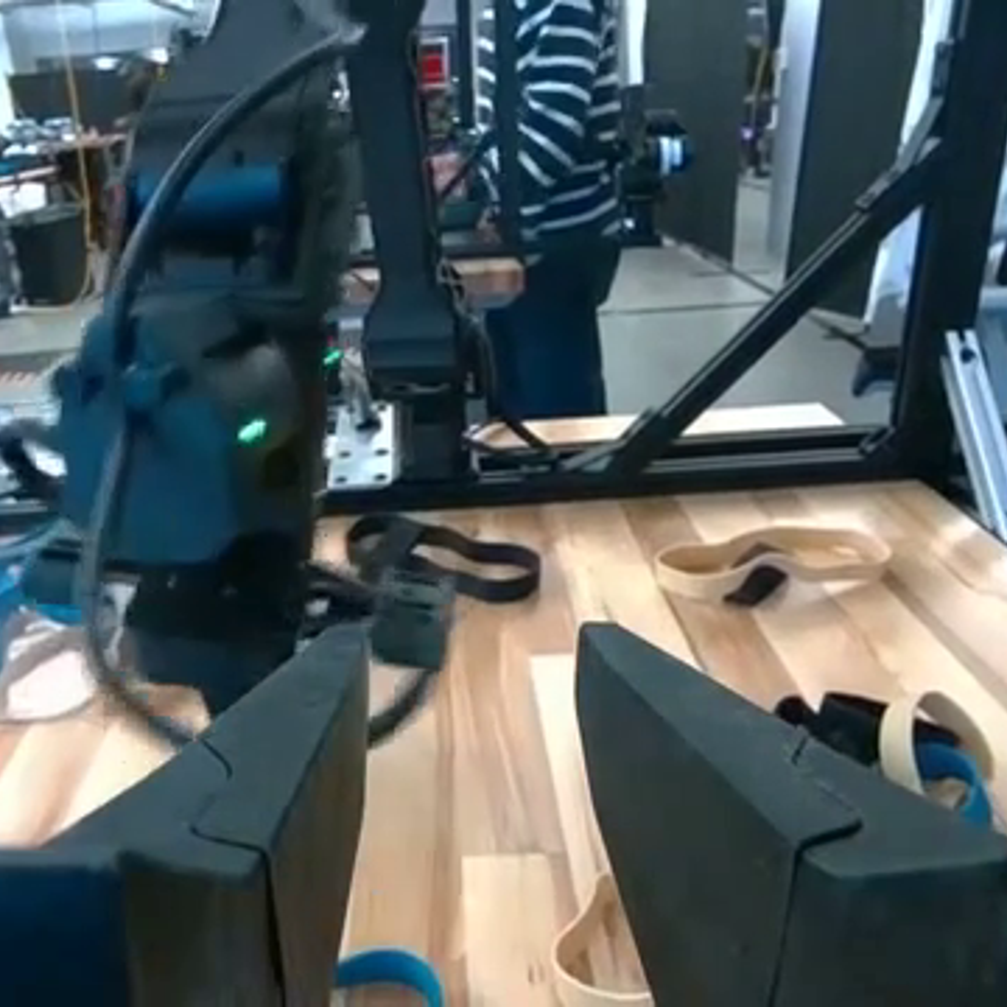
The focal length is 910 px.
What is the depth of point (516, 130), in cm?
142.4
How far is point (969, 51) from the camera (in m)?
0.55
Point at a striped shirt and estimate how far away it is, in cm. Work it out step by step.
Position in the image: (552, 107)
Endpoints: (476, 118), (619, 118)
Span in the image = 619 - 476 = 143 px
True span ≈ 22.7 cm
Distance = focal length * true span / span in the image = 910 * 22.7 / 143 = 144.5 cm
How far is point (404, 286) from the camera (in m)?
0.60
